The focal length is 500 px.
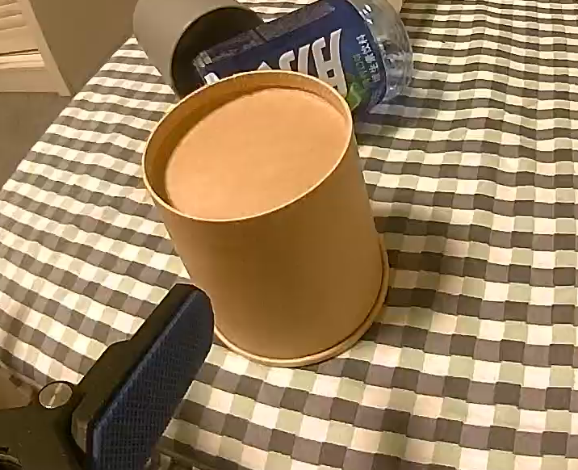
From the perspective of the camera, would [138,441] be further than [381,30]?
No

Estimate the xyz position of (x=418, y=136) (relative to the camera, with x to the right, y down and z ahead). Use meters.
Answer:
(0.072, -0.054, 0.266)

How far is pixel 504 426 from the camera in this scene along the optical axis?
0.167m

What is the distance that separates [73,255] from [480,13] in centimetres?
32.6

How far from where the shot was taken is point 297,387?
0.646ft

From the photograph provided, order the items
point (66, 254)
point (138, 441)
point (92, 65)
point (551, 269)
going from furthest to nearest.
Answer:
point (92, 65)
point (66, 254)
point (551, 269)
point (138, 441)

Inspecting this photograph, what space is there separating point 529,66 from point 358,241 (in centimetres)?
20.3

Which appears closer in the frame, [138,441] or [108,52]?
[138,441]

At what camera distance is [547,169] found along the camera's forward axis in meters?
0.228

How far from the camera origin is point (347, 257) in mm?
171

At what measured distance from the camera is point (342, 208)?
0.517 feet

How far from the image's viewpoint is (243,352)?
0.682 ft

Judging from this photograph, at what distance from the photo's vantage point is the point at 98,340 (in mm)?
228

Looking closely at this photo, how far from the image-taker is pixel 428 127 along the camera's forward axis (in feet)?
0.884

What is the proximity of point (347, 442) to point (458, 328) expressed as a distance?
66 millimetres

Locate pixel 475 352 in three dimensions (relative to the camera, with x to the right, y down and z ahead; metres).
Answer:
(0.072, 0.050, 0.188)

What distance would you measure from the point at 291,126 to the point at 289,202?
0.041 meters

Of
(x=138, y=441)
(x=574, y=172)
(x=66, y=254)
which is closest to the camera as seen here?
(x=138, y=441)

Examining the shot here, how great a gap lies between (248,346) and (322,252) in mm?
64

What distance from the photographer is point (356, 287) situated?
0.605ft

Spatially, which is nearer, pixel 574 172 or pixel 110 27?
pixel 574 172

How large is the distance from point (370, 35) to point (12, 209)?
0.841ft

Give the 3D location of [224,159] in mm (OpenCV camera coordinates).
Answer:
(-23, -25, 169)
